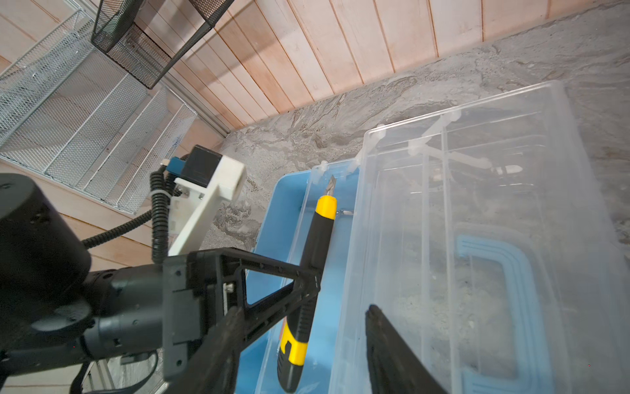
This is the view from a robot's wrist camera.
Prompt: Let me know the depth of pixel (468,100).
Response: ~310 mm.

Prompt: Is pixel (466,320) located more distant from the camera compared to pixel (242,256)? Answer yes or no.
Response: Yes.

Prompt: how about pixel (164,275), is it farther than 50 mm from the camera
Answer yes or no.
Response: Yes.

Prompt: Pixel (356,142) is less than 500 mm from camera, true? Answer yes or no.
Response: Yes.

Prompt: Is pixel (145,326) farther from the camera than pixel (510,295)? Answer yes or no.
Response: No.

